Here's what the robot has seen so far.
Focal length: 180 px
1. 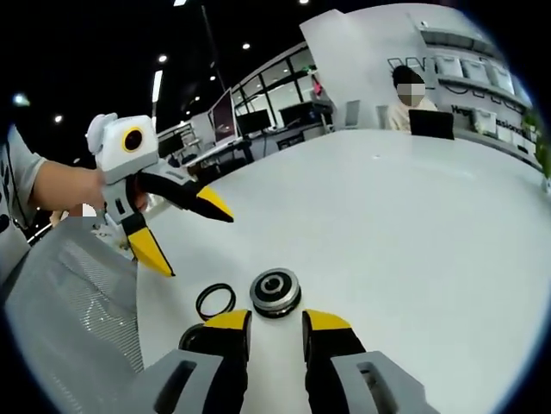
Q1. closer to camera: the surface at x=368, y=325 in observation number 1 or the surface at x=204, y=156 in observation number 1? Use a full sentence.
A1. The surface at x=368, y=325 in observation number 1 and the surface at x=204, y=156 in observation number 1 differ in depth, and the closer of them is the surface at x=368, y=325 in observation number 1.

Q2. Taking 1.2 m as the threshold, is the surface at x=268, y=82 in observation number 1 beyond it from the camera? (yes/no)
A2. yes

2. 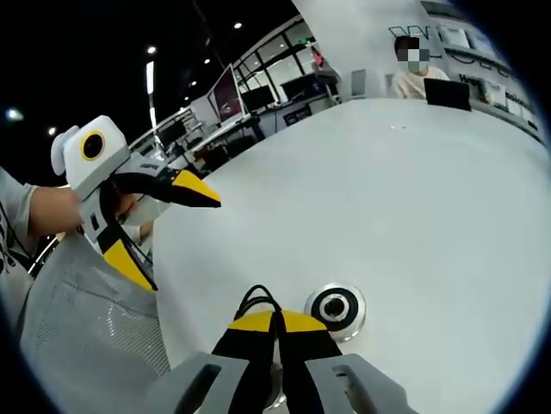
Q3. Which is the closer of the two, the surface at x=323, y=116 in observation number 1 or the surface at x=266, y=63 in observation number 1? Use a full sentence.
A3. In the comparison between the surface at x=323, y=116 in observation number 1 and the surface at x=266, y=63 in observation number 1, the closer to the camera is the surface at x=323, y=116 in observation number 1.

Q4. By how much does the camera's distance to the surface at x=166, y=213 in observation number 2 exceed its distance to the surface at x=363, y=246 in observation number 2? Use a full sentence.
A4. Relative to the surface at x=363, y=246 in observation number 2, the surface at x=166, y=213 in observation number 2 is further back by 0.326 m.

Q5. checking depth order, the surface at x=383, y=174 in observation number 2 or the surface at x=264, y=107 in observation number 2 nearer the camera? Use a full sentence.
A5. The surface at x=383, y=174 in observation number 2 and the surface at x=264, y=107 in observation number 2 differ in depth, and the closer of them is the surface at x=383, y=174 in observation number 2.

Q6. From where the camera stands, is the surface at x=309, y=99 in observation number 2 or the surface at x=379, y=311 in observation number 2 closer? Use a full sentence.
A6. Depth-wise, of the surface at x=309, y=99 in observation number 2 and the surface at x=379, y=311 in observation number 2, the nearer is the surface at x=379, y=311 in observation number 2.

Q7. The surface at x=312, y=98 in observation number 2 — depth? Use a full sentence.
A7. Seen from the camera, the surface at x=312, y=98 in observation number 2 lies at a depth of 1.794 m.

